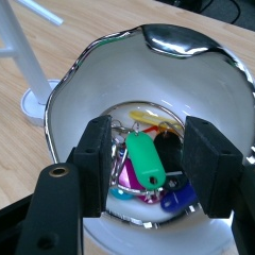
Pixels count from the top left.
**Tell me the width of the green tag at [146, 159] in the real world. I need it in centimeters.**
2.0 centimeters.

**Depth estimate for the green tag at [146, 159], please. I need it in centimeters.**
16.8 centimeters.

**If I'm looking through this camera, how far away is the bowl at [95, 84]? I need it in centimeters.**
18.2 centimeters.

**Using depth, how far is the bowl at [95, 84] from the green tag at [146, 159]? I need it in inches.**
2.8 inches.

